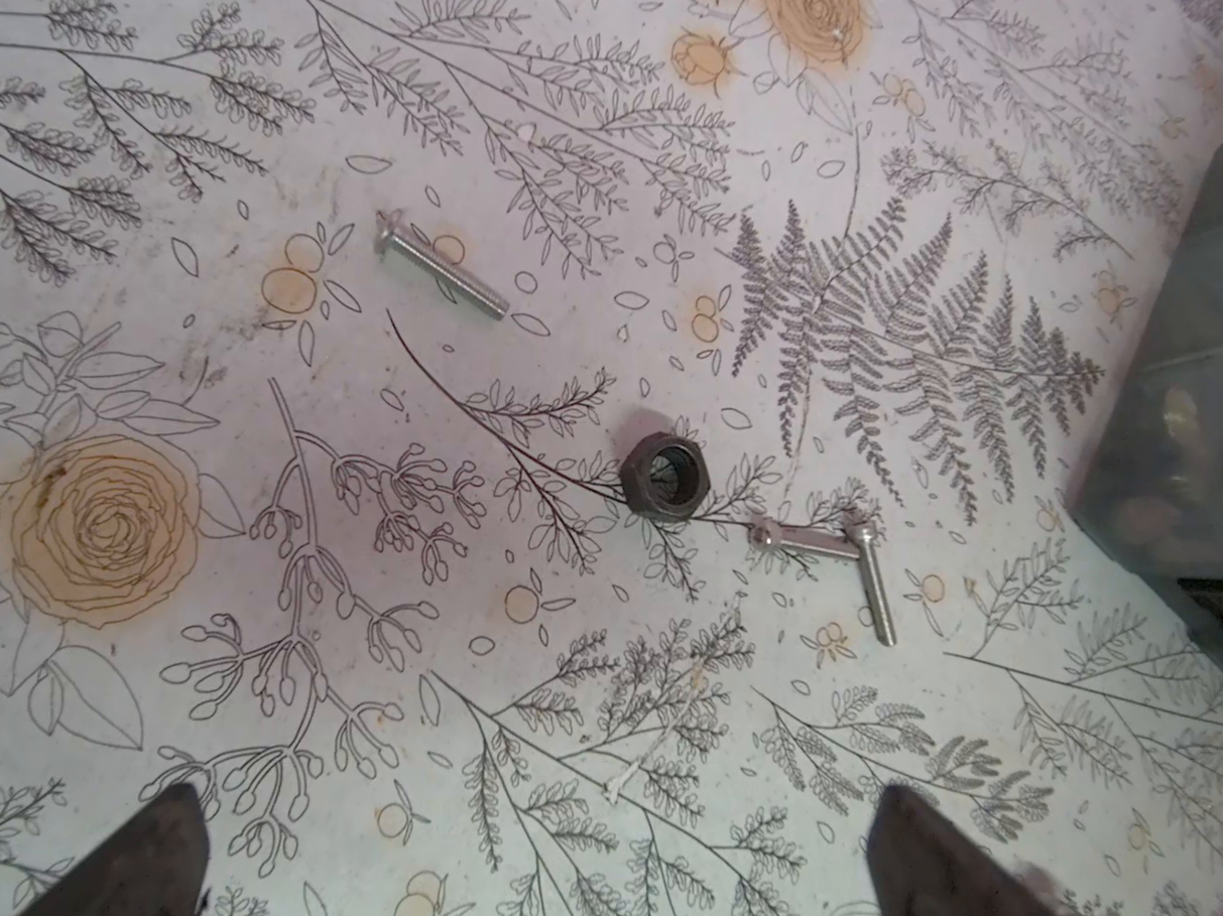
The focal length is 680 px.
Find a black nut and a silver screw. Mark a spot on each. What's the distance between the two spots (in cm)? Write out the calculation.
Black nut: pixel (665, 478), depth ≈ 18.9 cm
Silver screw: pixel (397, 239), depth ≈ 17.8 cm
Difference in the image plane ≈ 9.4 cm
Depth difference = 18.9 - 17.8 = 1.1 cm
Distance = √(difference in the image plane² + depth difference²) = √(9.4² + 1.1²) = 9.5 cm
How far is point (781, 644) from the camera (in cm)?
19.4
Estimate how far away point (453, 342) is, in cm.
18.0
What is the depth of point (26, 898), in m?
0.136
